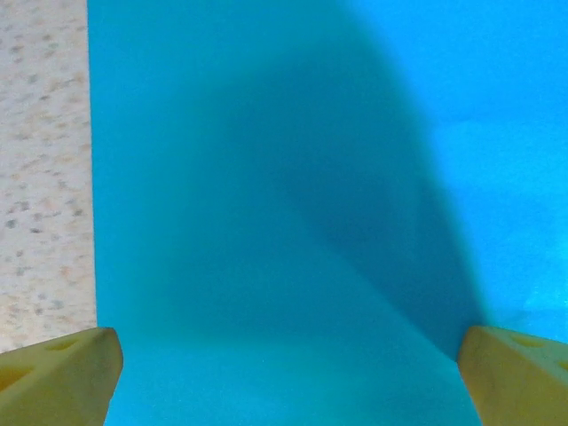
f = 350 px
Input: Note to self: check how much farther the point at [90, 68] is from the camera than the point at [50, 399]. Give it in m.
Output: 0.048
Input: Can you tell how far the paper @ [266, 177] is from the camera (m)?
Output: 0.105
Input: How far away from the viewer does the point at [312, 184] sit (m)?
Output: 0.102
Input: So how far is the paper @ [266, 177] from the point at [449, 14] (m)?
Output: 0.065
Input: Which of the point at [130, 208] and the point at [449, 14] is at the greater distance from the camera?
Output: point at [130, 208]
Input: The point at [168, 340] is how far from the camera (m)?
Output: 0.118
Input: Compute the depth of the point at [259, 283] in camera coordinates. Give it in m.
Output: 0.109
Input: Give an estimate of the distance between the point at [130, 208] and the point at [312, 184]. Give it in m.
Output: 0.063
